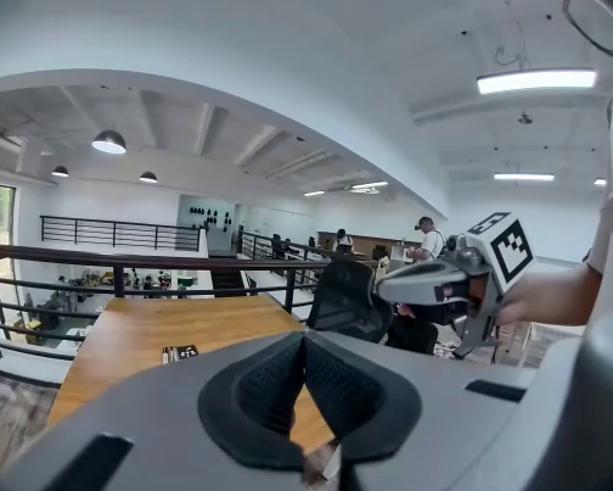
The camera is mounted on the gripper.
What's the depth of the point at (174,111) in this frame? Answer: about 9.0 ft
Estimate depth: the point at (411,157). Answer: about 8.6 ft
What's the as-the-crow-flies distance from the point at (174,111) to the point at (140,249)? Answer: about 12.9 ft
